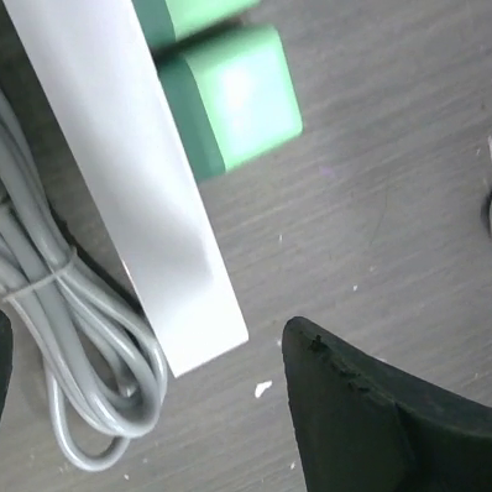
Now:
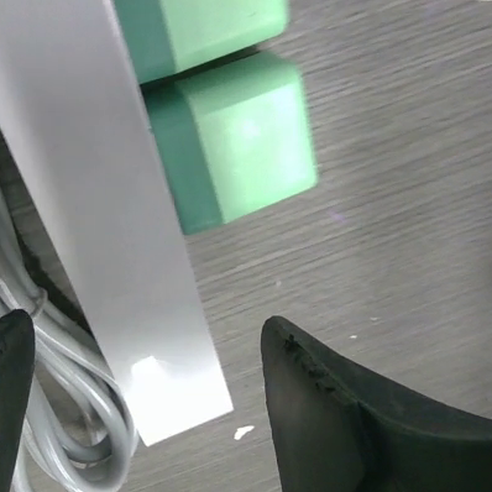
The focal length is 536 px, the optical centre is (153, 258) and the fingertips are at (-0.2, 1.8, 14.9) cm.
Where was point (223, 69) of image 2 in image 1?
[215, 40]
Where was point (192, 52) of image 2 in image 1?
[186, 21]
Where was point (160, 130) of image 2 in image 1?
[168, 93]
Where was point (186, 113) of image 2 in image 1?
[188, 78]
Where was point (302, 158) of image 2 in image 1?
[288, 113]
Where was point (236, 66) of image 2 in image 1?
[226, 37]
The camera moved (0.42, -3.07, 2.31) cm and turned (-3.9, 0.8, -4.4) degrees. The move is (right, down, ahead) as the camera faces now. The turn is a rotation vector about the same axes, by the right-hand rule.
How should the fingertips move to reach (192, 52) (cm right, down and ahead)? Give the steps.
Same point in image 1: (186, 21)
Lens distortion: small
With the camera's turn undone = (186, 21) rotated by (3.9, -0.8, 4.4) degrees = (200, -21)
Disparity in y = -21 − 52 = -73 px
Pixels from centre = -21 − 258 = -279 px
Depth = (focal length × move down − pixels from centre × move ahead) ÷ disparity = (536 × (-3.07) − (-279) × 2.31) ÷ (-73) = (-1645.52 − (-644.49)) ÷ (-73) = -1001.03 ÷ (-73) = 13.7 cm
Right of the camera = (x − centre x) × depth ÷ focal length = (192 − 153) × 13.7 ÷ 536 = 1.0 cm
Down from the camera = (y − centre y) × depth ÷ focal length = (52 − 258) × 13.7 ÷ 536 = -5.3 cm
Offset = (right, down, depth) − fingertips = (1.0, -5.3, 13.7) − (-0.2, 1.8, 14.9) = (1.2, -7.1, -1.2) cm
Is that point where the fingertips would close? no
